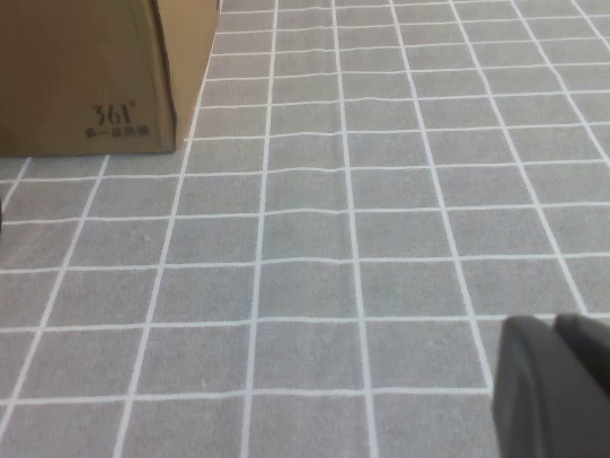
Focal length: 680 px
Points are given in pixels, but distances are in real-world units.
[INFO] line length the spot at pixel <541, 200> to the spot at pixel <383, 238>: 8.9 centimetres
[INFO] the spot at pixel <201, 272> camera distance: 32.5 centimetres
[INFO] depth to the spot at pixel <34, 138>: 39.6 centimetres
